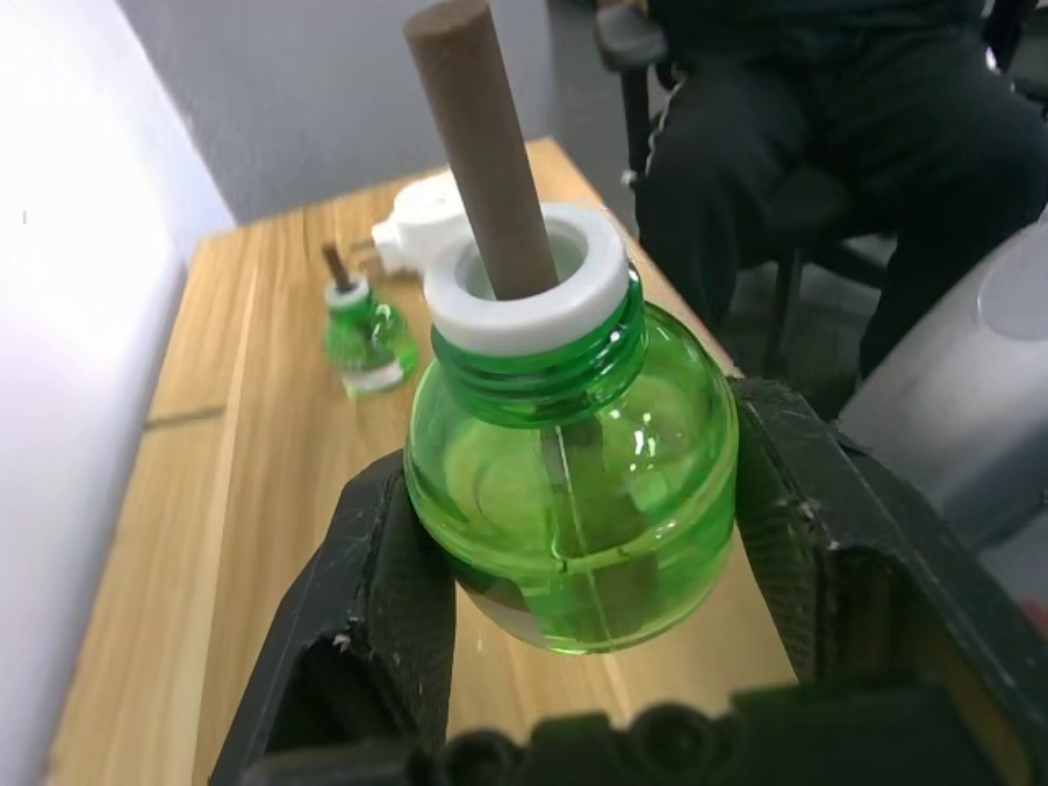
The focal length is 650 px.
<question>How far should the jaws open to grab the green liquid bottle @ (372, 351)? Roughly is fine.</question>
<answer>4 cm</answer>
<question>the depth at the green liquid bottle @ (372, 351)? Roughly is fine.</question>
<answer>31 cm</answer>
